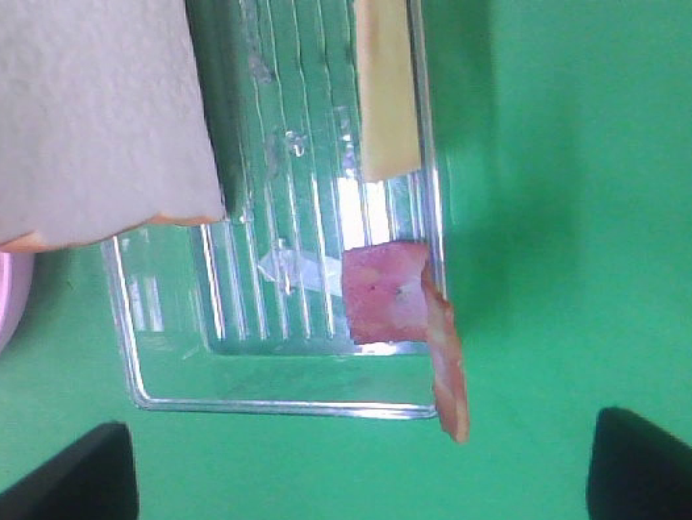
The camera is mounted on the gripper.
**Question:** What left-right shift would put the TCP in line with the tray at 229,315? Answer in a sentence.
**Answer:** Measured left/right from the fingertips, the tray at 229,315 sits 2.1 in left.

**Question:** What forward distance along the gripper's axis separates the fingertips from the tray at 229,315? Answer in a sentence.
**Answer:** Counting only the direction the gripper points, the tray at 229,315 is ahead of the jaw tips by 7.2 in.

